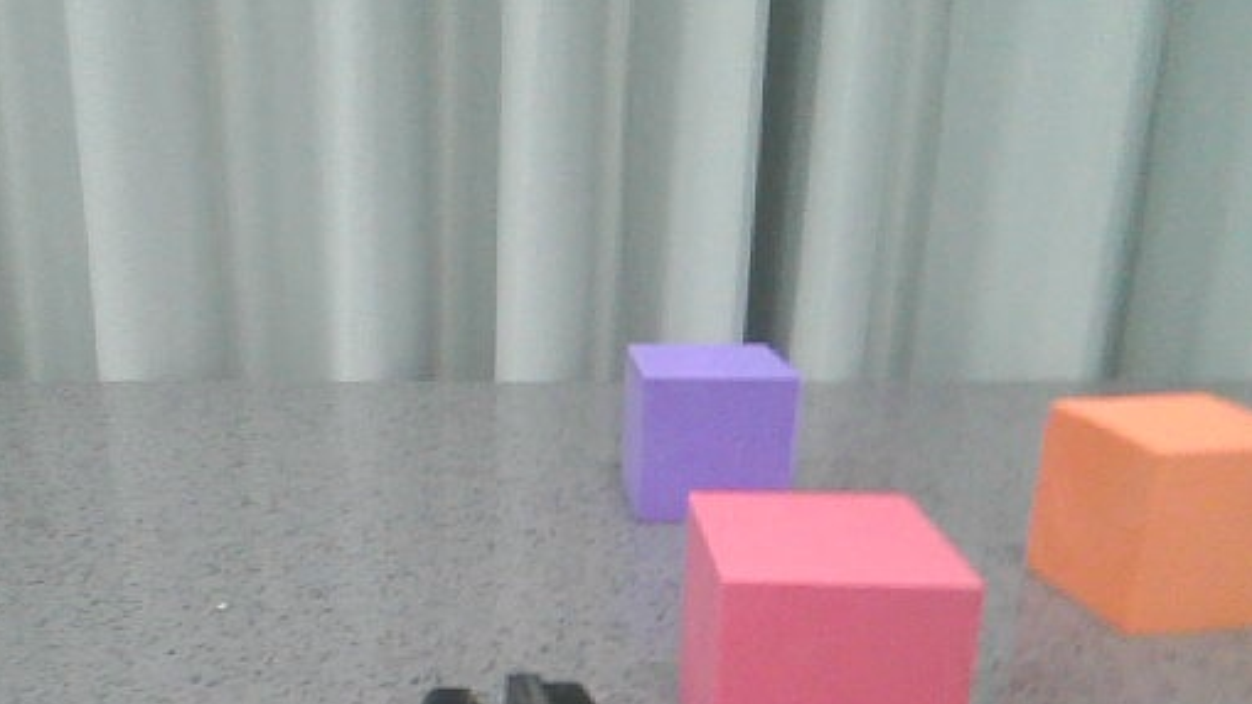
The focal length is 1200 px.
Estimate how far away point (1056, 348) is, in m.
0.72
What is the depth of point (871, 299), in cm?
72.0
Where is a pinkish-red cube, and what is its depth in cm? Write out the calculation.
Location: (832, 609)
Edge pixels: (685, 646), (975, 656)
Span in pixels = √((975 - 685)² + (656 - 646)²) = 290 px
Physical span ≈ 7.3 cm
Distance from the camera = focal length · physical span / span in pixels = 1200 · 7.3 / 290 = 30.2 cm
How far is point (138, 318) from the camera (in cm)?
69.9
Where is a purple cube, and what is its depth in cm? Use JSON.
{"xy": [707, 409], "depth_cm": 47.2}
